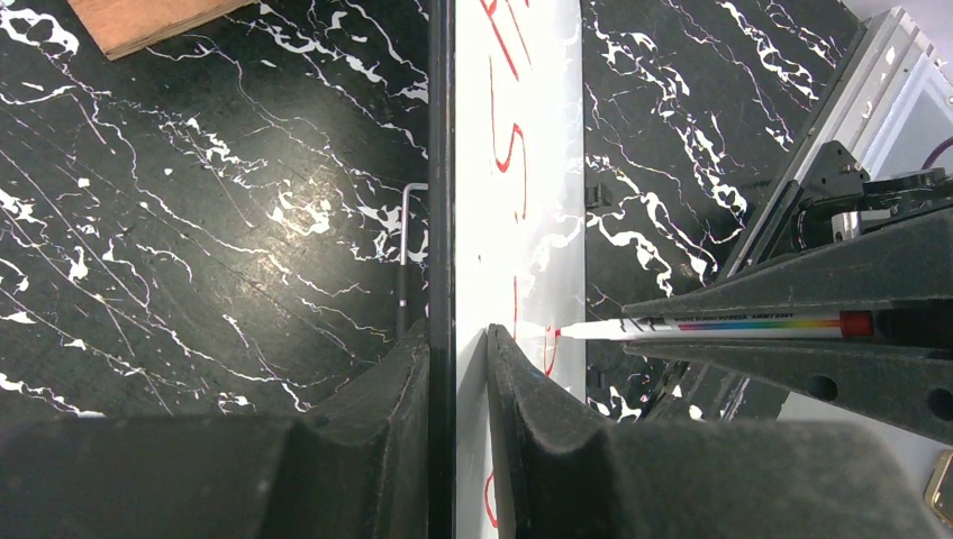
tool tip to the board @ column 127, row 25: 31.4 centimeters.
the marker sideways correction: Right 12.3 centimeters.
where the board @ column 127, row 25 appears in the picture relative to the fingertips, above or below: Above.
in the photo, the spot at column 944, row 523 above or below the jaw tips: Below.
